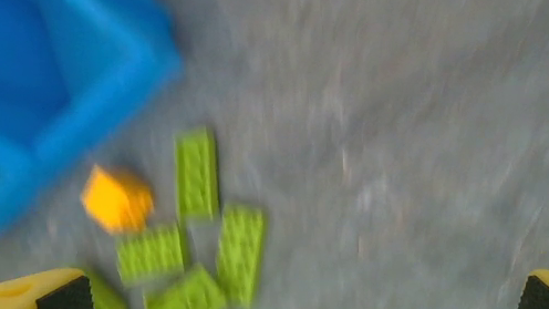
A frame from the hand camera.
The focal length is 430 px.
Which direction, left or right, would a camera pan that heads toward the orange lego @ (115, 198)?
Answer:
left
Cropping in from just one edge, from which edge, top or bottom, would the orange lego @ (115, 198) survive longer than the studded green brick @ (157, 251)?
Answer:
bottom
